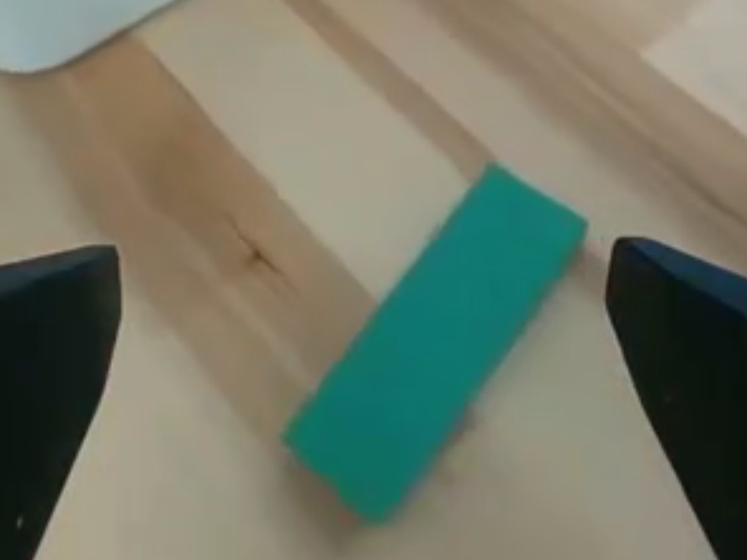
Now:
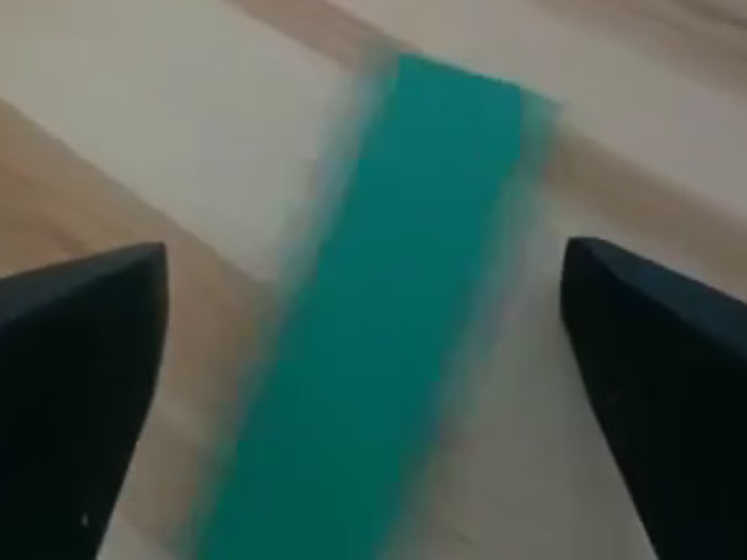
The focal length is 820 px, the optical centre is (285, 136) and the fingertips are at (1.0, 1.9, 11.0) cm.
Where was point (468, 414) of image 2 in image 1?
[495, 416]
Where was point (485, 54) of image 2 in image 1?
[546, 178]
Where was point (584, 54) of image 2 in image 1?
[614, 199]
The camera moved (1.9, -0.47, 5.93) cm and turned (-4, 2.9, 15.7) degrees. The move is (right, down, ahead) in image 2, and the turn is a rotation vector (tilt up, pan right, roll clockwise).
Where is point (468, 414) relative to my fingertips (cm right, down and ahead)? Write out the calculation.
Same point in image 1: (495, 416)
Lens distortion: small
Without the rotation = (495, 416) rotated by (4, -2.9, -15.7) degrees = (506, 292)
Disparity in y = 292 - 414 = -122 px
Pixels from centre = 292 - 136 = 156 px
Depth = (focal length * move down - pixels from centre * move ahead) / disparity = (820 * (-0.47) - 156 * 5.93) / (-122) = (-385.4 - 925.08) / (-122) = -1310.48 / (-122) = 10.7 cm
Right of the camera = (x - centre x) * depth / focal length = (468 - 285) * 10.7 / 820 = 2.4 cm
Down from the camera = (y - centre y) * depth / focal length = (414 - 136) * 10.7 / 820 = 3.6 cm
Offset = (right, down, depth) - fingertips = (2.4, 3.6, 10.7) - (1.0, 1.9, 11.0) = (1.4, 1.7, -0.3) cm
Between the fingers? maybe
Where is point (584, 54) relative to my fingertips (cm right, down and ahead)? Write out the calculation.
Same point in image 1: (614, 199)
Lens distortion: small, but the parallax is too slight for a reliable depth
Depth ~ 11.8 cm
Right of the camera = (x - centre x) * depth / focal length = (584 - 285) * 11.8 / 820 = 4.3 cm
Down from the camera = (y - centre y) * depth / focal length = (54 - 136) * 11.8 / 820 = -1.2 cm
Offset = (right, down, depth) - fingertips = (4.3, -1.2, 11.8) - (1.0, 1.9, 11.0) = (3.3, -3.1, 0.8) cm
Between the fingers? no
